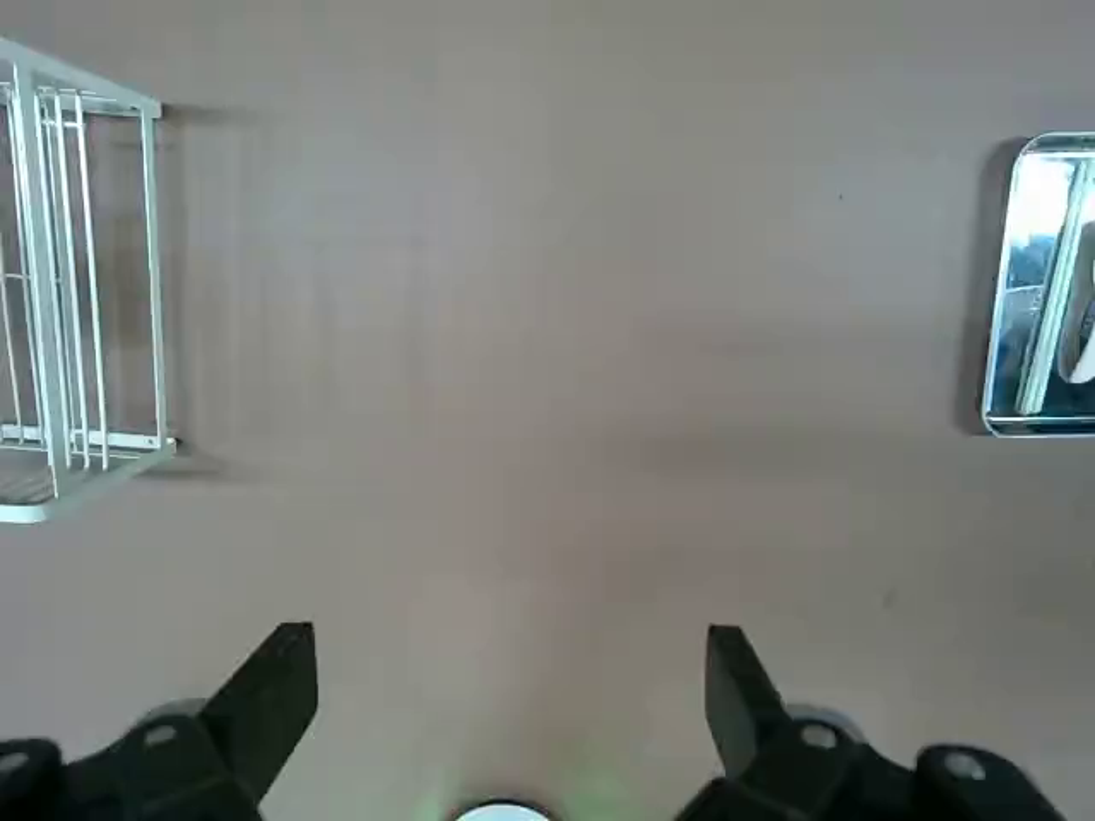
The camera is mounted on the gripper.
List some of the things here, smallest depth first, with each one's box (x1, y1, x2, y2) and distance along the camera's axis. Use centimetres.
white wire rack: [0, 39, 176, 523]; 49.1 cm
silver metal tray: [980, 133, 1095, 436]; 60.1 cm

